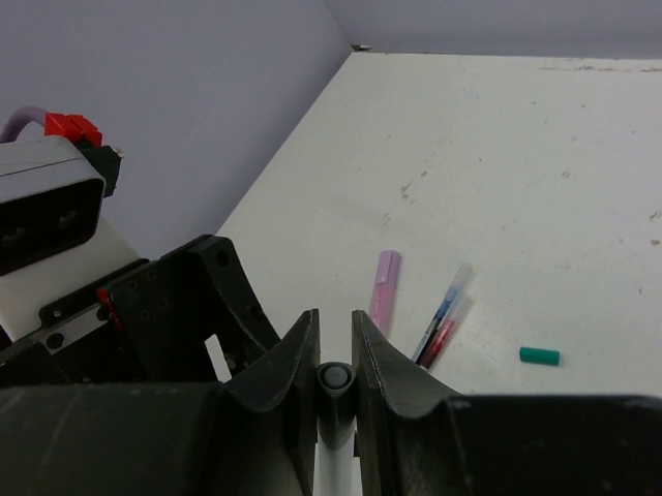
(1) Give the 3D distance separating point x=210, y=130 and point x=88, y=159. (in inches)
Solution: Roughly 22.3 inches.
(2) Find how much deeper point x=512, y=30 is than point x=589, y=209 in this image. (in inches)
Solution: Roughly 5.6 inches.
(3) Where along the depth axis is point x=210, y=130, counting from the camera? (in inches)
Solution: Roughly 26.5 inches.
(4) quick check: point x=88, y=159 or point x=58, y=98 closer to cam?
Solution: Point x=88, y=159.
(5) If you measured straight from point x=589, y=209 to point x=318, y=21 with a ruler, what would you get? (in inches)
Solution: Roughly 22.8 inches.
(6) Work out how far point x=512, y=30 is from point x=486, y=269. (in inches)
Solution: Roughly 13.4 inches.
(7) Is point x=318, y=21 farther from the camera than point x=486, y=269?
Solution: Yes.
